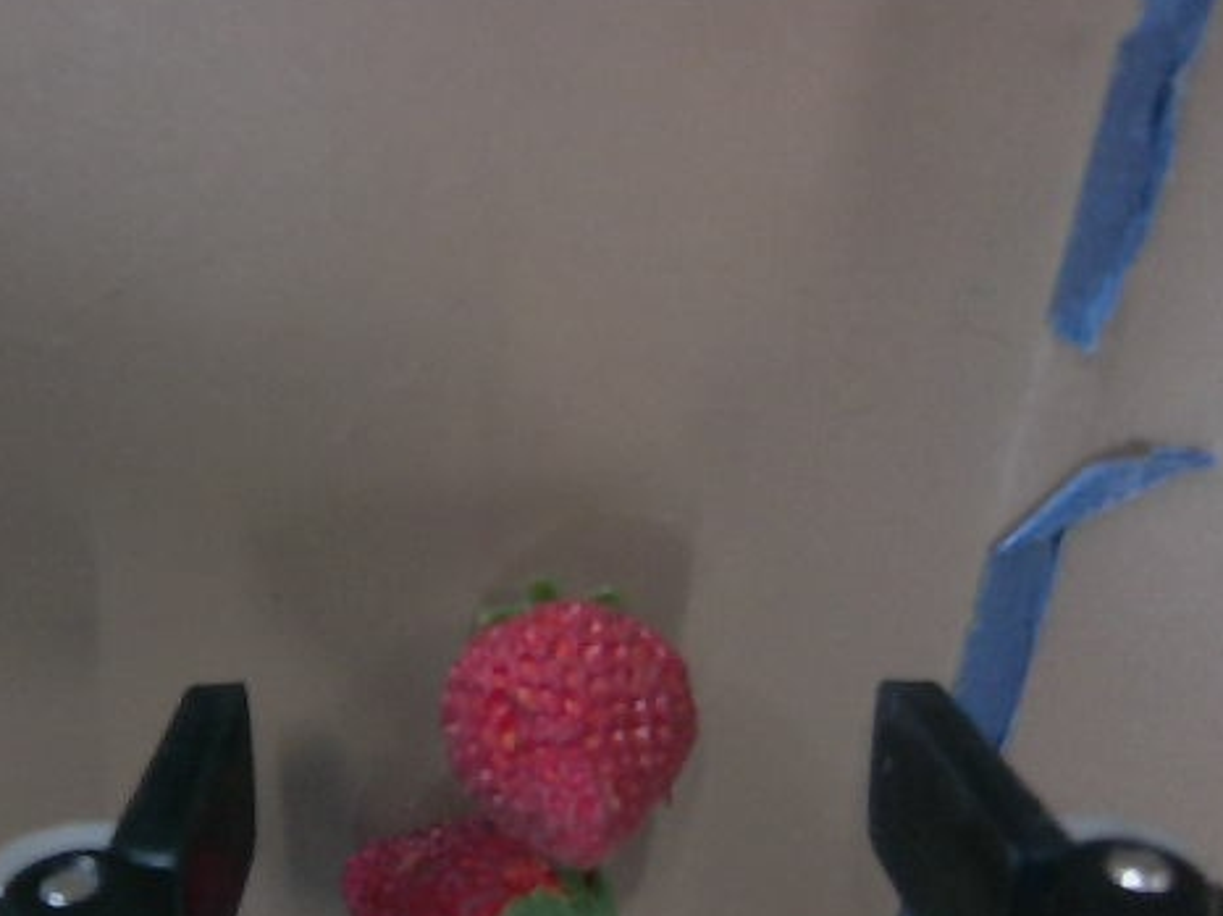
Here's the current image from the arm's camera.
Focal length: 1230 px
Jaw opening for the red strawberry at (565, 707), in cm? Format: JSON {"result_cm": 2.9}
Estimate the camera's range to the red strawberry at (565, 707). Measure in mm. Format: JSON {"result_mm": 143}
